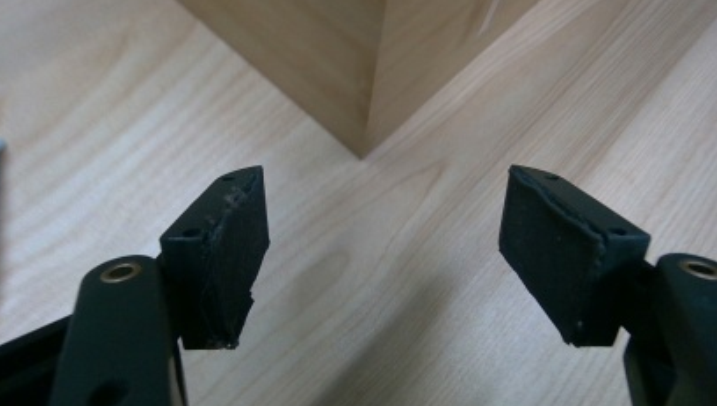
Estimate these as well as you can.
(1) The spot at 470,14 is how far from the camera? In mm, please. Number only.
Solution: 124
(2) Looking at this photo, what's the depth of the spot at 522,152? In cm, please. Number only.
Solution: 14.7
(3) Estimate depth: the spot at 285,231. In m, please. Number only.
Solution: 0.129
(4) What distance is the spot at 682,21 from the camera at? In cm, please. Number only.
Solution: 18.1
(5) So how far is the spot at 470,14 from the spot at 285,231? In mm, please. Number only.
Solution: 94
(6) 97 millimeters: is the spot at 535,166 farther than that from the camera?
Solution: yes
